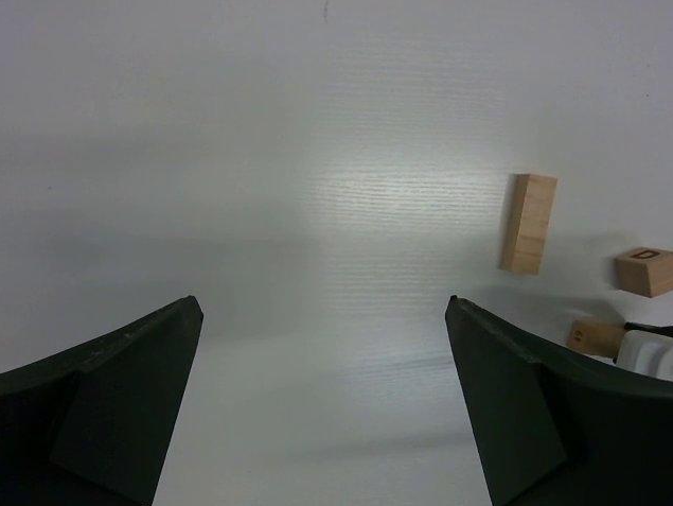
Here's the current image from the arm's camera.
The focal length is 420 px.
Where in the image do you see any wood blocks, and how far from the camera (in centimeters)?

(527, 222), 31.2 cm

What's farther from the viewpoint: the surface at (24, 405) or the surface at (496, 122)? Tell me briefly.

Probably the surface at (496, 122).

Based on this photo, what's the distance between the surface at (588, 486) and the surface at (366, 55)? Tell me briefly.

Roughly 27.9 cm in a straight line.

Distance of the table seen at (368, 190) from the lens? Tell me briefly.

29.9 cm or so.

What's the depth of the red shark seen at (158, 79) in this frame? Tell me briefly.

I don't see any red shark in this image.

